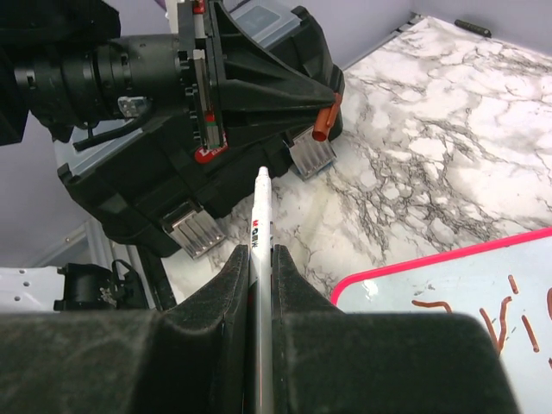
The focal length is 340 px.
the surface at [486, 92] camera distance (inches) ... 21.3
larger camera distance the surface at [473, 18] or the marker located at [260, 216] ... surface at [473, 18]
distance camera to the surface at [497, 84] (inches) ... 21.4
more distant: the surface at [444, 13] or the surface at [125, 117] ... surface at [444, 13]
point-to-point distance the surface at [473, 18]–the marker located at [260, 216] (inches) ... 27.7
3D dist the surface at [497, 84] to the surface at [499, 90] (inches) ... 0.6
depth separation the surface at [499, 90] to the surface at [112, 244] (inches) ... 3.8
